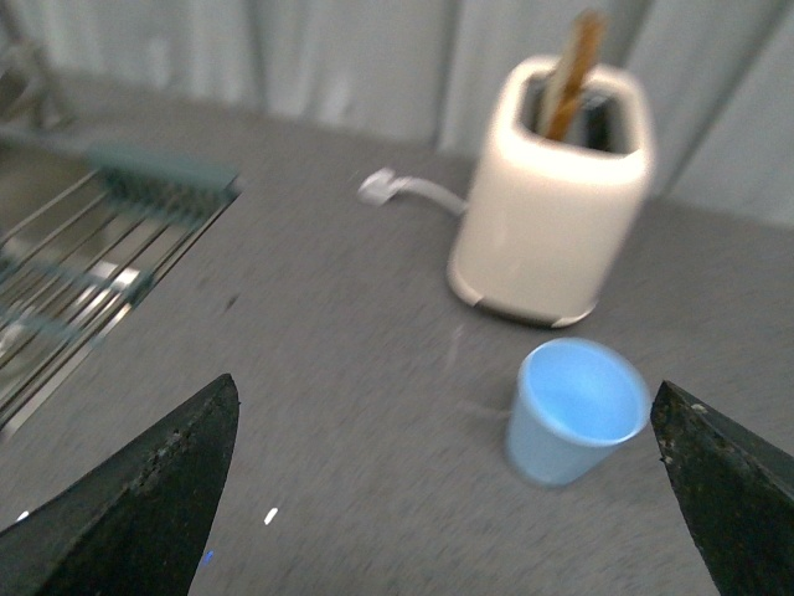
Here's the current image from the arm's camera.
To point right at the cup at (583, 400), the image-frame shift for the gripper is down.
The range from the camera to the cup at (583, 400) is 36.3 cm.
